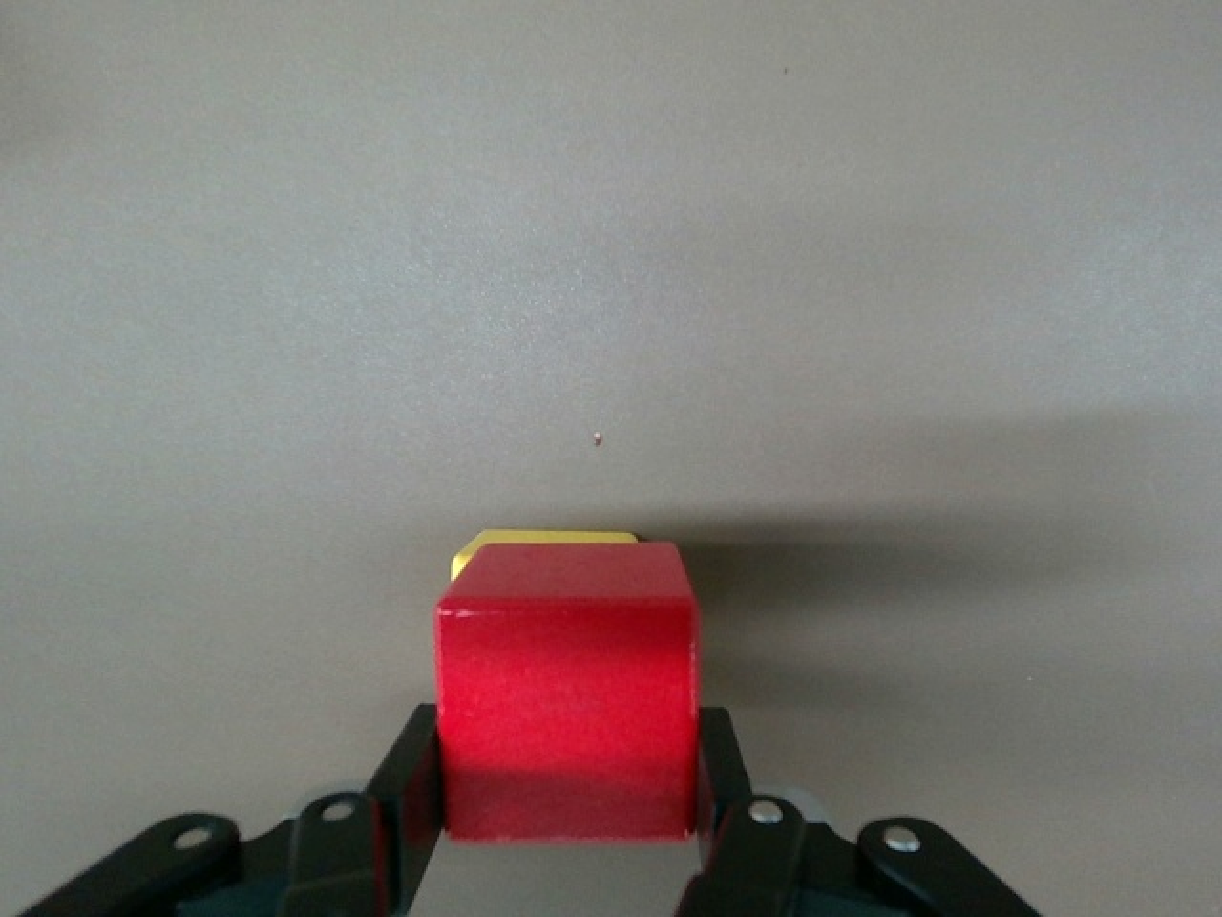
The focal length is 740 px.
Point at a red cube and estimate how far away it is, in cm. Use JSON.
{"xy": [569, 711], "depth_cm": 13.7}
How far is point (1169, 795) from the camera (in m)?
0.24
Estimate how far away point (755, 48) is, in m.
0.22
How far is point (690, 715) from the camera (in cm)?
13.8
